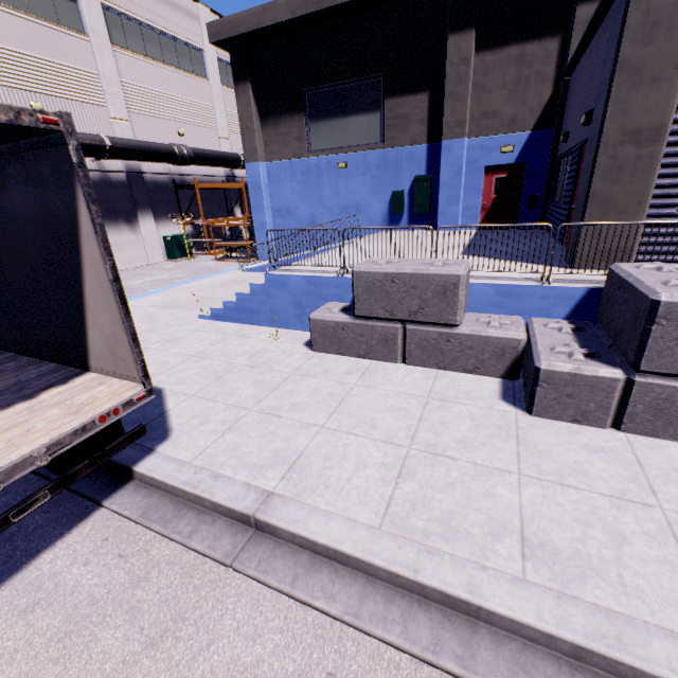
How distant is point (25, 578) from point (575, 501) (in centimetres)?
551

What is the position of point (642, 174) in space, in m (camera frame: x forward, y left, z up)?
(5.96, -5.34, 2.90)

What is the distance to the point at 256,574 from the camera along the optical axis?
3.15 metres

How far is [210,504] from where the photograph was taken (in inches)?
149

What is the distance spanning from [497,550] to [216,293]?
12015 mm

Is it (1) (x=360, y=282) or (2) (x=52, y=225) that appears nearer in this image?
(2) (x=52, y=225)

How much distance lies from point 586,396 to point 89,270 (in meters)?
6.13

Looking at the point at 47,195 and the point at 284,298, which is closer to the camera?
the point at 47,195

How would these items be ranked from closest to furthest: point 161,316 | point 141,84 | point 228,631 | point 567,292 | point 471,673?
point 471,673
point 228,631
point 567,292
point 161,316
point 141,84

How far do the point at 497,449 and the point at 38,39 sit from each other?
23332mm

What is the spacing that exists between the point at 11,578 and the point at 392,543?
3723 millimetres

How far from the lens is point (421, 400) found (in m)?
5.30

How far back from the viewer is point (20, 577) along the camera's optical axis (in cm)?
331

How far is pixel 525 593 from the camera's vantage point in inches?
106

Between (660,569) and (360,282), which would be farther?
(360,282)

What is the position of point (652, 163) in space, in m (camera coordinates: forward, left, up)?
(5.87, -5.42, 3.03)

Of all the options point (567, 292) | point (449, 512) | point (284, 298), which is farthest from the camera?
point (284, 298)

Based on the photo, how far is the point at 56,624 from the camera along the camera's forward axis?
2.92 m

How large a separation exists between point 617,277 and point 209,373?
22.8ft

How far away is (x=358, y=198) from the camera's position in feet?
54.2

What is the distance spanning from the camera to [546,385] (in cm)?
457

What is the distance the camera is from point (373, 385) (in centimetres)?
582

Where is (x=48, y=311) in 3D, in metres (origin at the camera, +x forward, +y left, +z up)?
(4.30, 3.69, 0.34)
